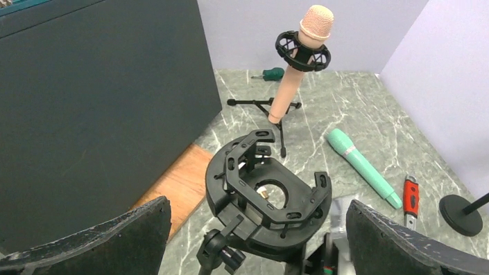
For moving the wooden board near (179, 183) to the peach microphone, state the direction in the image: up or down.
Up
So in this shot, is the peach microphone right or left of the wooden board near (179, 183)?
Right
